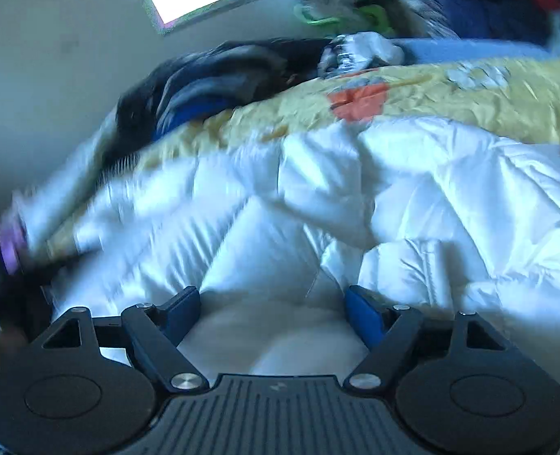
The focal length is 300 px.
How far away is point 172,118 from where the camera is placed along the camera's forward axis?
0.564 metres

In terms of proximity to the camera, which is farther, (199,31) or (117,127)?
(199,31)

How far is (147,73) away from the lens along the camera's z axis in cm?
157.0

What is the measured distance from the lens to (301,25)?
1.750m

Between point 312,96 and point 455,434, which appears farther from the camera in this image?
point 312,96

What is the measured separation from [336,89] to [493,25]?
3.026ft

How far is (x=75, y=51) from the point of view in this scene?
1.284m

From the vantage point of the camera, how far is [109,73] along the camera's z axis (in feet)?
4.790

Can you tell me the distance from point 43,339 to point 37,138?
2.039m

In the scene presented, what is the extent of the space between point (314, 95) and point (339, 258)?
397 millimetres

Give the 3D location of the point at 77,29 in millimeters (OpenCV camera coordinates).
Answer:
(-1223, -1187, 1223)

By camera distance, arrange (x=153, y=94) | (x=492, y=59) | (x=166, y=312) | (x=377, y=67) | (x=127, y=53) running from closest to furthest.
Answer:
(x=166, y=312) → (x=492, y=59) → (x=377, y=67) → (x=153, y=94) → (x=127, y=53)

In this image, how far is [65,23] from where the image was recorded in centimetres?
116.1

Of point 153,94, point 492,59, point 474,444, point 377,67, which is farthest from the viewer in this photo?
point 153,94

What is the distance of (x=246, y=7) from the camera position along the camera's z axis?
1626mm

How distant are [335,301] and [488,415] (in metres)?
0.100

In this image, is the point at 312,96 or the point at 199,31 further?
the point at 199,31

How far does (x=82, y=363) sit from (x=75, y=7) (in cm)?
211.0

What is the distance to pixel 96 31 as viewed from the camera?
4.243ft

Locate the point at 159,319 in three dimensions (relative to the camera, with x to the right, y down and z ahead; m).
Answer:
(-0.046, 0.035, 0.106)

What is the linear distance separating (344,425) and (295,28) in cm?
230.2

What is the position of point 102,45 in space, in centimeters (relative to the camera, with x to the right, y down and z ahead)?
(-107.1, -109.8, 135.6)

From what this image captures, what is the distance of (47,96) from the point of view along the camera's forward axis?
1.311 m
